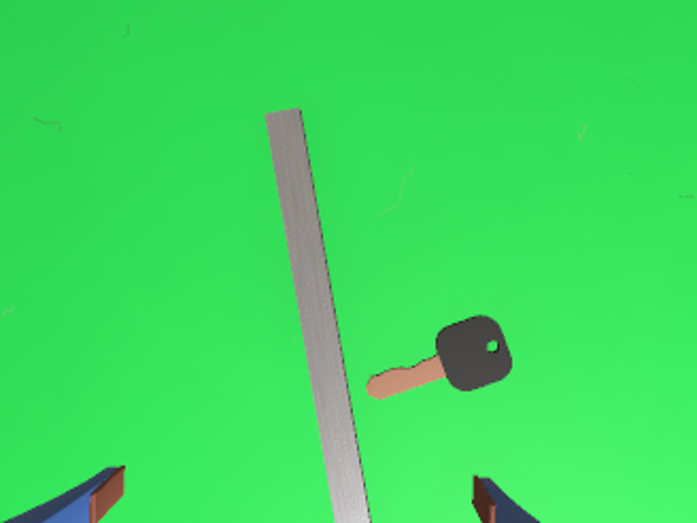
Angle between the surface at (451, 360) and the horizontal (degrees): 2
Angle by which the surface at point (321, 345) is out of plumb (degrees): 90
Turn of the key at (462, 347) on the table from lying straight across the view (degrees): 20
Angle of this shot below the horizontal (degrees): 86
